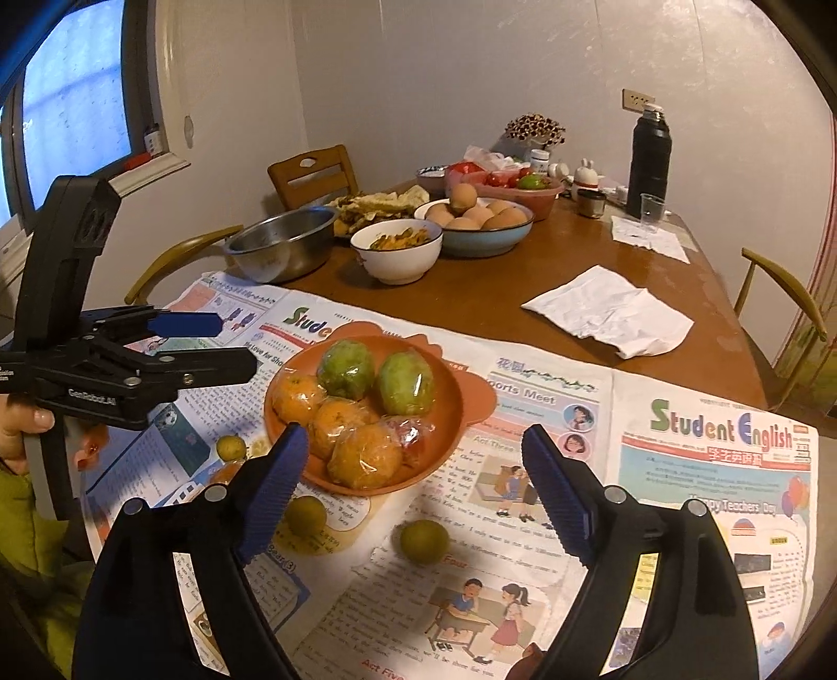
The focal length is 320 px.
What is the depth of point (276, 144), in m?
1.075
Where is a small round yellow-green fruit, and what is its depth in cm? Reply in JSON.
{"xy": [425, 541], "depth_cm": 14.3}
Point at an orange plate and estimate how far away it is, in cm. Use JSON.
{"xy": [466, 400], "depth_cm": 20.8}
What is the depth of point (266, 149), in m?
1.039
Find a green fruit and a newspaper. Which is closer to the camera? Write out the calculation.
Green fruit: pixel (405, 378), depth ≈ 21.4 cm
Newspaper: pixel (504, 589), depth ≈ 13.2 cm
Depths: 13.2 < 21.4
Closer to the camera: newspaper
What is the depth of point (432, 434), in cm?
20.7
